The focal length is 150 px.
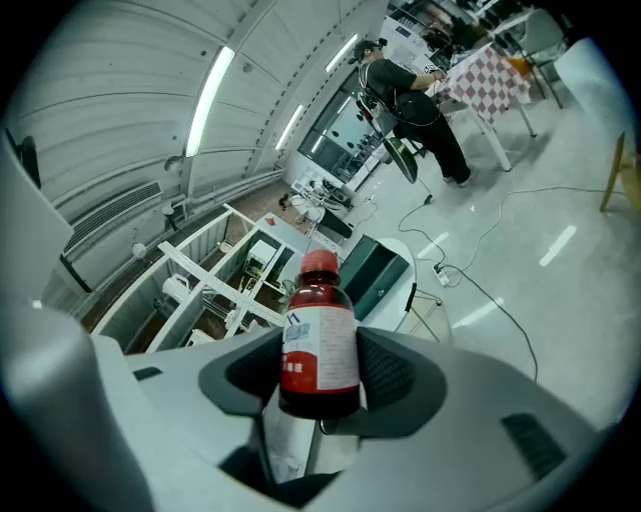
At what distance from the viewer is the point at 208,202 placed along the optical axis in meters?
2.089

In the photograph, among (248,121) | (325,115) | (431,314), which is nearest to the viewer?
(431,314)

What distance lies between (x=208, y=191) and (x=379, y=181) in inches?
144.44

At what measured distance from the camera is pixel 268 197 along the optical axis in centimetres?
364.7

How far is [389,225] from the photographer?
6.223ft

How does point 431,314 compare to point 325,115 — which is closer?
point 431,314

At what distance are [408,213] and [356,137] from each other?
3.833 m

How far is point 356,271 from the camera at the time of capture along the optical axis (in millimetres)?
519

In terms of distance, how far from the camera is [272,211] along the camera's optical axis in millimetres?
3329

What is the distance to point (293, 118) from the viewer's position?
8.653 ft

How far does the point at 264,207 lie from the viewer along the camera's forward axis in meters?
3.279

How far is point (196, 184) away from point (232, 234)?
1092mm

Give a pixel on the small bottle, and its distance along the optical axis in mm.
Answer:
[321, 336], 74 mm

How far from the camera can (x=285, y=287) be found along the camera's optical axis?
144.2 centimetres

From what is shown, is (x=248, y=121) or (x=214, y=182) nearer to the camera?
(x=248, y=121)

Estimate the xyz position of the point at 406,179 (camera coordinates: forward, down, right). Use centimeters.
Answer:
(211.9, -117.7, 139.7)

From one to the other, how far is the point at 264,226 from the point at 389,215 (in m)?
1.758

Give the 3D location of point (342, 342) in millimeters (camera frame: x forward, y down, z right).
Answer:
(78, 52, 12)
